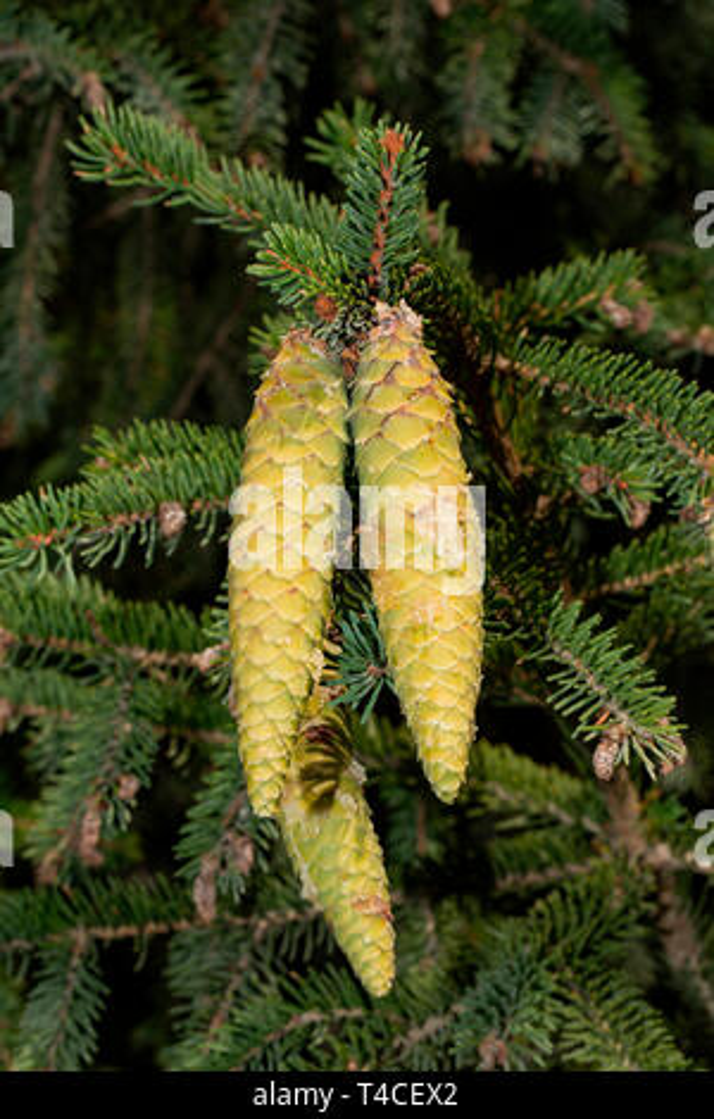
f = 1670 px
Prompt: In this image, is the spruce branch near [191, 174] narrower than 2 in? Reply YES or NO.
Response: YES

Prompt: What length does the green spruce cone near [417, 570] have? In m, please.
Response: 0.119 m

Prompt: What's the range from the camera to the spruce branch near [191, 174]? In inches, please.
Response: 20.1 in

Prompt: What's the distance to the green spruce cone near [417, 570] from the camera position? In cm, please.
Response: 40.1 cm

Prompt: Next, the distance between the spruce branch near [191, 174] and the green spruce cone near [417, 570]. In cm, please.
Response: 17.4 cm

